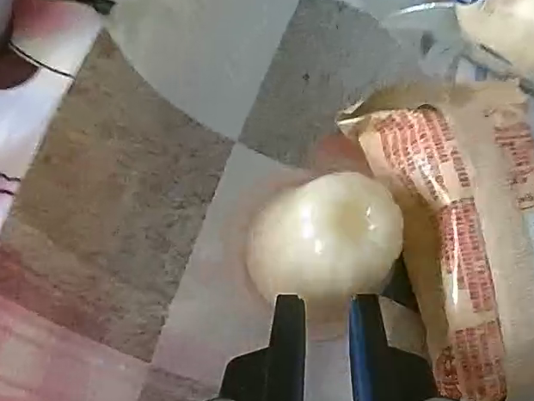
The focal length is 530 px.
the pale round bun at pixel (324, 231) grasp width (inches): 1.2
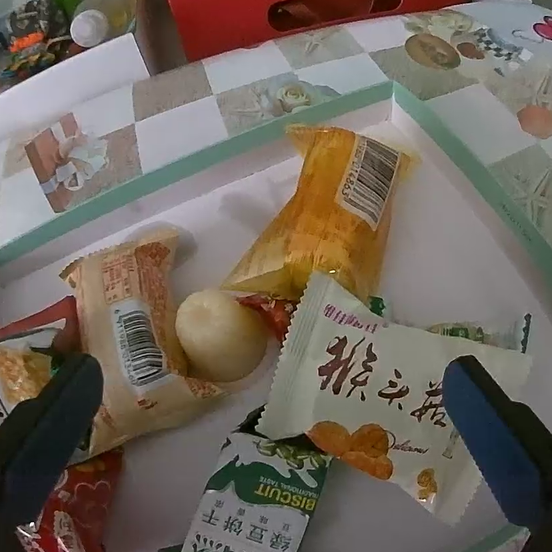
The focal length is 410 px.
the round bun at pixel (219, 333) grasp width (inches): 1.5
